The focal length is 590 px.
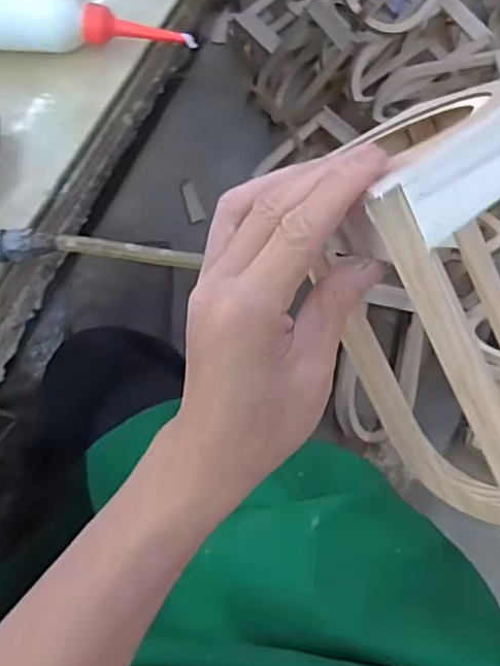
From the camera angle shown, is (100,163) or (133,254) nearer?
(133,254)

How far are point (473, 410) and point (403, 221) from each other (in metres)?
0.092

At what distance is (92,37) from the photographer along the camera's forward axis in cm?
43.3

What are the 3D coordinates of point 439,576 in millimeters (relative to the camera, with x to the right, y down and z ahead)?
(134, 168, 437)

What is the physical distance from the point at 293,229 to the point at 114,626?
18.3 cm

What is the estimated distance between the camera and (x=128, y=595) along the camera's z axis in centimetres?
26.8

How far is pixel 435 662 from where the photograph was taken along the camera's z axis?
1.322 feet

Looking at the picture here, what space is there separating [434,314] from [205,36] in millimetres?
1189

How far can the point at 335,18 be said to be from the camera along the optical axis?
3.223 feet

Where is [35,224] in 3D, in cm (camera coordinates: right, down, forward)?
(-15.6, -8.2, 44.0)

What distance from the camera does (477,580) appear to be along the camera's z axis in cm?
44.9

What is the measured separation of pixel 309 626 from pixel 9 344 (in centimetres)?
29.5

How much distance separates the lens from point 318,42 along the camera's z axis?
1165mm

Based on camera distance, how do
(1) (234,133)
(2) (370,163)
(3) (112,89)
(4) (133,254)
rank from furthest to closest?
1. (1) (234,133)
2. (3) (112,89)
3. (4) (133,254)
4. (2) (370,163)

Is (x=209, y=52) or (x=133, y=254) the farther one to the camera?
(x=209, y=52)

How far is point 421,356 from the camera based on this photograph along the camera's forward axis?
1.014 m

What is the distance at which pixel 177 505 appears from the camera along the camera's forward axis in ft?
0.839

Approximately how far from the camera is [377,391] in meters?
0.362

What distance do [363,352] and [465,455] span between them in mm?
817

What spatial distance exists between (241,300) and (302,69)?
1111 mm

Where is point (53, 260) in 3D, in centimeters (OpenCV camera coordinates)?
(-15.6, -6.1, 48.5)

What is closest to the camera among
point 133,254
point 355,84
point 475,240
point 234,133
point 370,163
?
point 370,163

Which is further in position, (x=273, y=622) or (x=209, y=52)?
(x=209, y=52)
